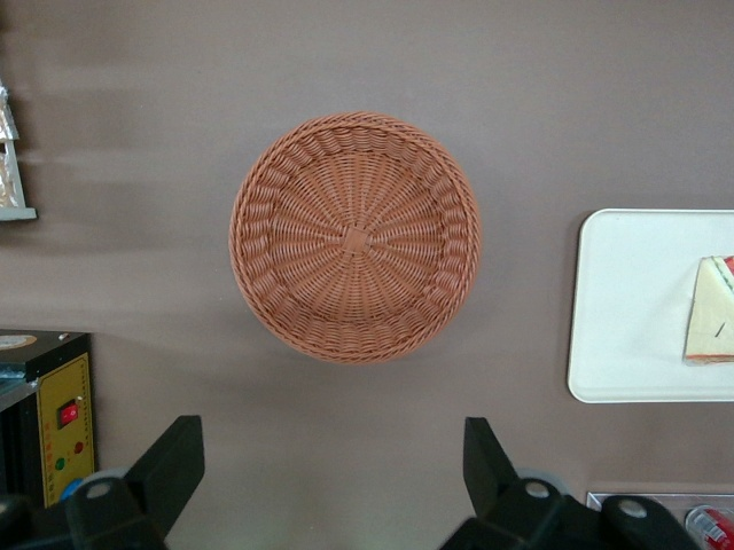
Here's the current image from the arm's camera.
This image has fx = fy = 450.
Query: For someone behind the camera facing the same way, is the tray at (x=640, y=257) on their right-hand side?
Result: yes
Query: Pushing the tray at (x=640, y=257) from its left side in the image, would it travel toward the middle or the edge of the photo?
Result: the edge
